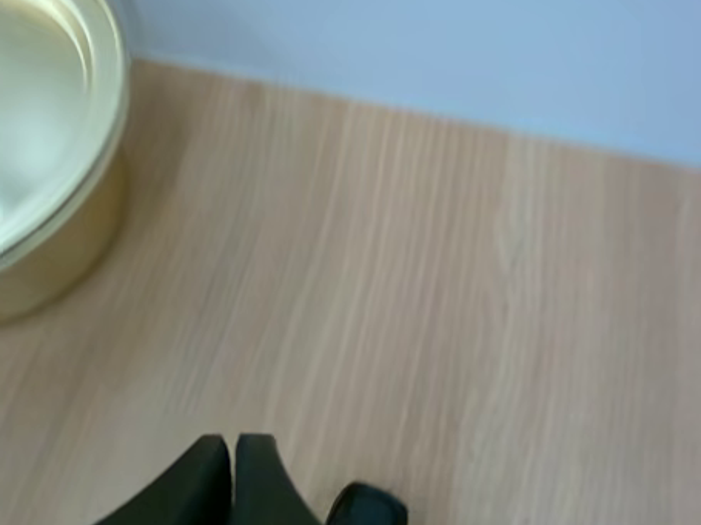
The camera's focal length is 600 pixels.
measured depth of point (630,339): 26.3 centimetres
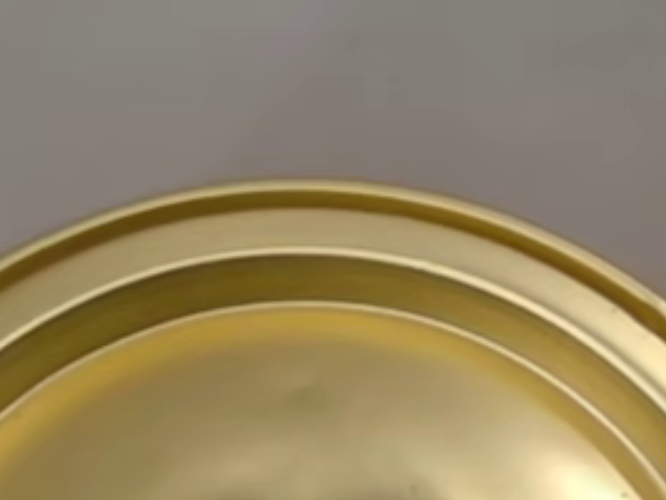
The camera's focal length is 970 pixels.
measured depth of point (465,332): 15.6 centimetres
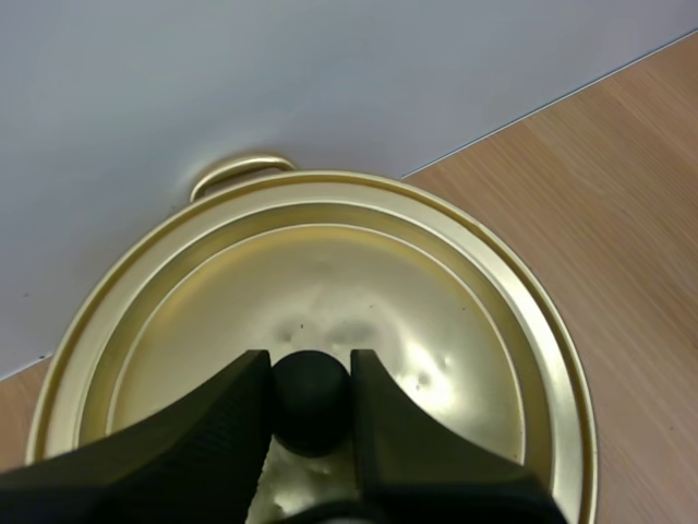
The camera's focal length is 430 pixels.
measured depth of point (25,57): 10.6 centimetres
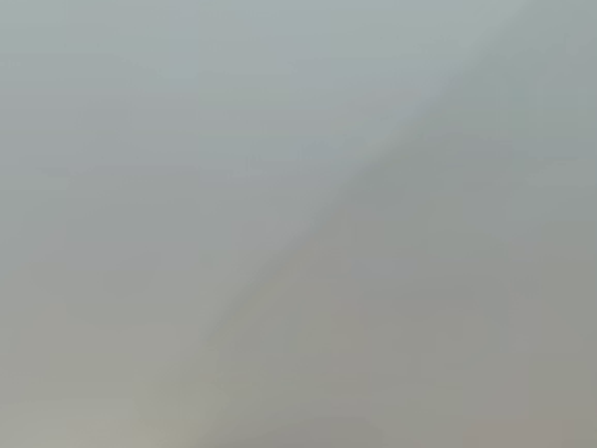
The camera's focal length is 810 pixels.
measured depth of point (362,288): 46.3 centimetres
